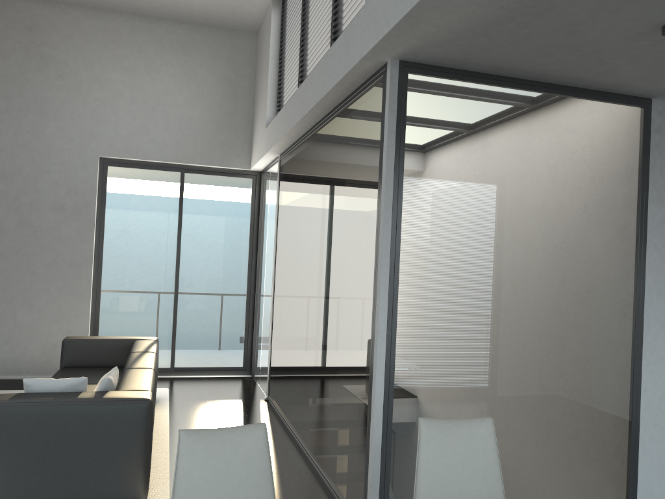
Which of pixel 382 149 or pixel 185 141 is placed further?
pixel 185 141

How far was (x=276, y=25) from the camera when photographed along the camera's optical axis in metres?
6.49

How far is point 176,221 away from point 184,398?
232cm

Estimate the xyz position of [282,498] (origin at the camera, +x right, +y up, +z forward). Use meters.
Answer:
(-0.32, -1.62, 3.75)

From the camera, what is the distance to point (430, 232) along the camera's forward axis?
327cm

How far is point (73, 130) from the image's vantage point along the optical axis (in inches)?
274

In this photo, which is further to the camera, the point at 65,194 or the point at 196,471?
the point at 65,194

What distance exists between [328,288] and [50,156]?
14.7ft

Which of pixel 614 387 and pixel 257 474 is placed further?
pixel 614 387

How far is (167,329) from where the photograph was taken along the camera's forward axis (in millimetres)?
7334

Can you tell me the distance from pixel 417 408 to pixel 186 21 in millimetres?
6029

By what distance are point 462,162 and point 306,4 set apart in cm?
277

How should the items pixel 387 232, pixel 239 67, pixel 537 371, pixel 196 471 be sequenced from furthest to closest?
pixel 239 67
pixel 537 371
pixel 387 232
pixel 196 471

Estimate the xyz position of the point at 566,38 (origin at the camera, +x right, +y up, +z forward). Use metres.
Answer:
(1.14, 1.03, 2.80)

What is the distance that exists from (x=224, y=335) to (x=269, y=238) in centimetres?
160

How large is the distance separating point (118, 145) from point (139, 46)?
127 cm

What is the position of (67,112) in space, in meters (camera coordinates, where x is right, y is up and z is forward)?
(-3.19, 1.65, 6.93)

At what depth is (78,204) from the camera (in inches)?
274

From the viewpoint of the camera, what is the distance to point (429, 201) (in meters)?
3.27

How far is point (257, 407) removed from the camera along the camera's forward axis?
601cm

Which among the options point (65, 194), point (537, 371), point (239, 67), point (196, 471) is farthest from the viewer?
point (239, 67)

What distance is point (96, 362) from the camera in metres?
5.77

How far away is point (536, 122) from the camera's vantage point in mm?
3463
